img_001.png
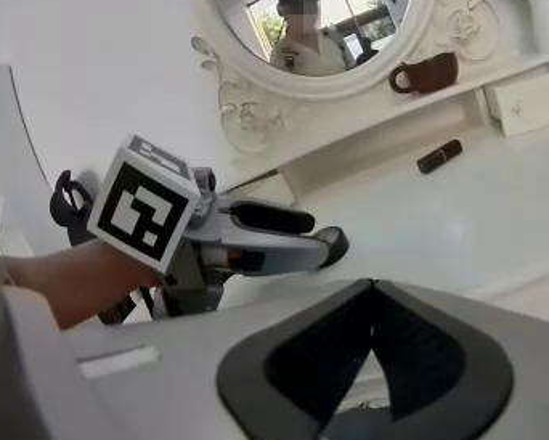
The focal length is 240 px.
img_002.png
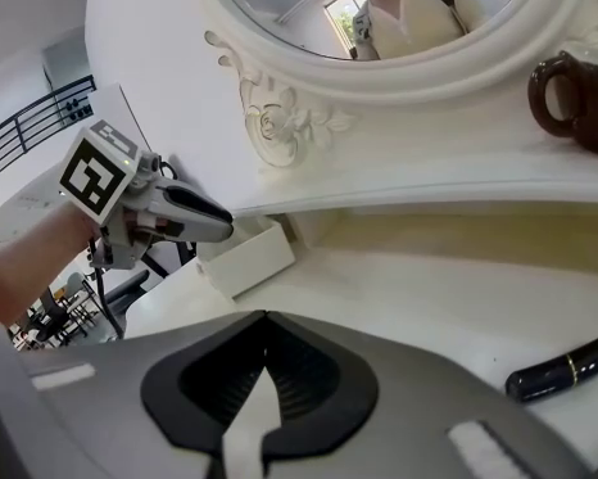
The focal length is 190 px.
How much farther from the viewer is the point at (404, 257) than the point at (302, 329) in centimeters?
11.5 cm.
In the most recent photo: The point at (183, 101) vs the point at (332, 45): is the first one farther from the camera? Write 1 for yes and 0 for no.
1
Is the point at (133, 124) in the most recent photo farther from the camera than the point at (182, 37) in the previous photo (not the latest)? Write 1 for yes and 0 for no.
1
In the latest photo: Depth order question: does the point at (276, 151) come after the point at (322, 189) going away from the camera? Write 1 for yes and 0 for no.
1
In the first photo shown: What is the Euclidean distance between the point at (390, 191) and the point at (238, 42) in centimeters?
46.3 cm.
